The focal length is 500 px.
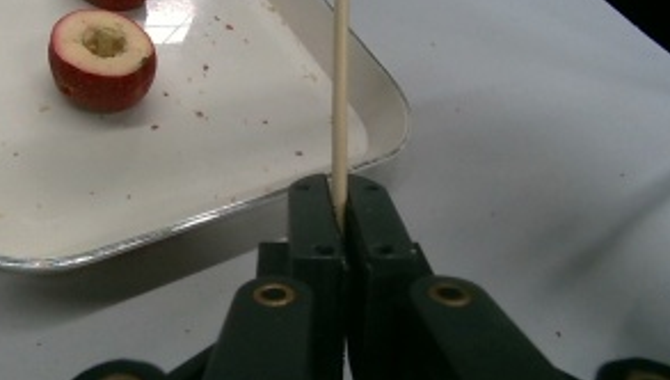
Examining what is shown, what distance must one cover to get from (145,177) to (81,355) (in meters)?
0.050

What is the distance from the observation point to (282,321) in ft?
0.209

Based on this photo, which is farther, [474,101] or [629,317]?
[474,101]

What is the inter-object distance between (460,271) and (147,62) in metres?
0.119

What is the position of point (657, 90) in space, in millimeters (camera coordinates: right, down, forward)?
(207, -65, 343)

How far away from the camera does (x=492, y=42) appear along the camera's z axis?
0.936ft

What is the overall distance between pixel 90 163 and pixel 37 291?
0.123 ft

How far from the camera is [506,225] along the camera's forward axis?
19.5cm

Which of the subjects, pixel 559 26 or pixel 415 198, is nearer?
pixel 415 198

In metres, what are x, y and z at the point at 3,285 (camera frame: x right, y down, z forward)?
(-0.075, 0.022, 0.105)

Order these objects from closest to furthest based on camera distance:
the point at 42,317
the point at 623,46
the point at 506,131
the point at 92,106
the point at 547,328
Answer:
the point at 42,317
the point at 92,106
the point at 547,328
the point at 506,131
the point at 623,46

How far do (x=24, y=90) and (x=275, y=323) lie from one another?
11.6 centimetres

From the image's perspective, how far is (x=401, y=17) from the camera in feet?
0.851

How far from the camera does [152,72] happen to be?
0.139 metres

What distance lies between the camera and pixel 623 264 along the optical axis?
0.212 m

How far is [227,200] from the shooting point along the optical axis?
142 mm

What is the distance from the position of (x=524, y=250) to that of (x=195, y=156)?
12.4cm

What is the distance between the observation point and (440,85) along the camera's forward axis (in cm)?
23.5

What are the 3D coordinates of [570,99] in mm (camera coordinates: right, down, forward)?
(127, -49, 283)

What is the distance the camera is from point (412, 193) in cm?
18.3

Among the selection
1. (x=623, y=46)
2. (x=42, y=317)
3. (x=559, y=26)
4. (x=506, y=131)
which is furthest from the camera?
(x=623, y=46)

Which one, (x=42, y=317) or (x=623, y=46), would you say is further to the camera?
(x=623, y=46)

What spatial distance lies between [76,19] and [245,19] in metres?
0.077
